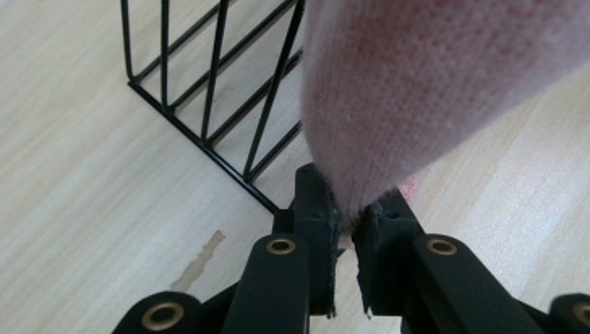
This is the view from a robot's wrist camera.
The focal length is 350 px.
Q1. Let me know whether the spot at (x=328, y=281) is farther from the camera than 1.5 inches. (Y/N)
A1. Y

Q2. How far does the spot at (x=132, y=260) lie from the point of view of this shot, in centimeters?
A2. It's roughly 19.0 centimeters from the lens.

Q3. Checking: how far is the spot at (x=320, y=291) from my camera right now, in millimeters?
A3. Roughly 82 millimeters from the viewpoint.

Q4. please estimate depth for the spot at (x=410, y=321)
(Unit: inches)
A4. Estimated at 2.9 inches.

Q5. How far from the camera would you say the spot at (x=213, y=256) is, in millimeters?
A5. 189 millimeters.

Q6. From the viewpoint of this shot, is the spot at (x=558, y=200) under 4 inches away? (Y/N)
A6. N

